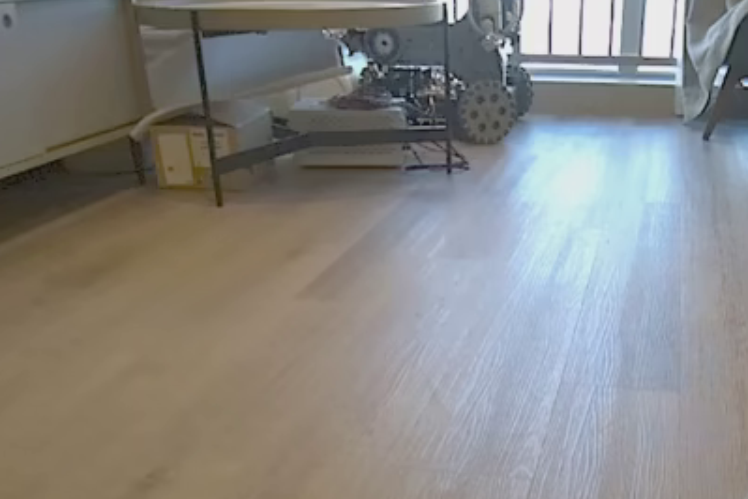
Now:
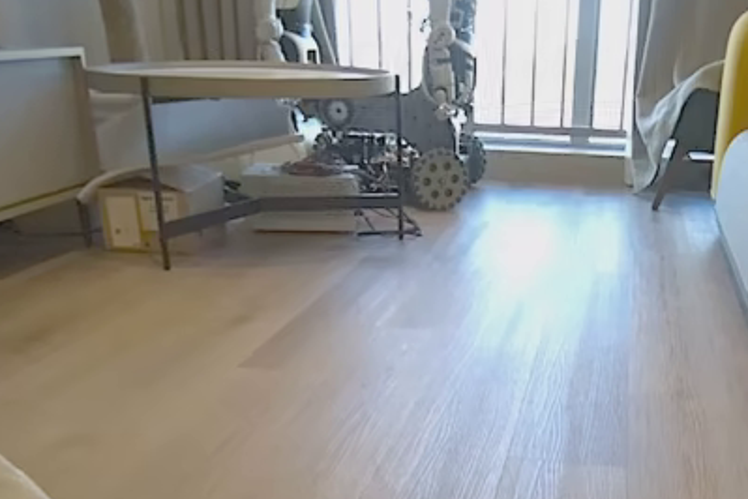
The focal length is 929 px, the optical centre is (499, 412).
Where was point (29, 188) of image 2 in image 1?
[84, 125]
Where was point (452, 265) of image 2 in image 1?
[501, 197]
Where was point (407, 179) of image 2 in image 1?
[454, 111]
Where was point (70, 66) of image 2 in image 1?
[120, 2]
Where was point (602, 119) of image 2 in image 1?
[652, 46]
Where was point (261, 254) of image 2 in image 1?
[311, 189]
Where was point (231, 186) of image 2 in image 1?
[279, 122]
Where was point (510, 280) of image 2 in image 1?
[560, 211]
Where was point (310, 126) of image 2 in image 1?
[355, 60]
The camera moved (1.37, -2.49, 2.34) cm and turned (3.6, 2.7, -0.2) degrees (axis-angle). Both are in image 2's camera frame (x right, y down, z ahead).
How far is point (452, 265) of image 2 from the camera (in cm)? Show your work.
In image 1: (501, 197)
Lens distortion: small
Corrected for the turn = (501, 197) rotated by (-3.6, -2.7, 0.2) degrees = (458, 257)
Shift in y = 257 - 265 = -8 px, too small to triangulate
Depth by eye ≈ 252.7 cm
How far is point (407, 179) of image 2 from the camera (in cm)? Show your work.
In image 1: (454, 111)
Lens distortion: small
Corrected for the turn = (454, 111) rotated by (-3.6, -2.7, 0.2) degrees = (412, 173)
Shift in y = 173 - 179 = -6 px, too small to triangulate
Depth by eye ≈ 314.4 cm
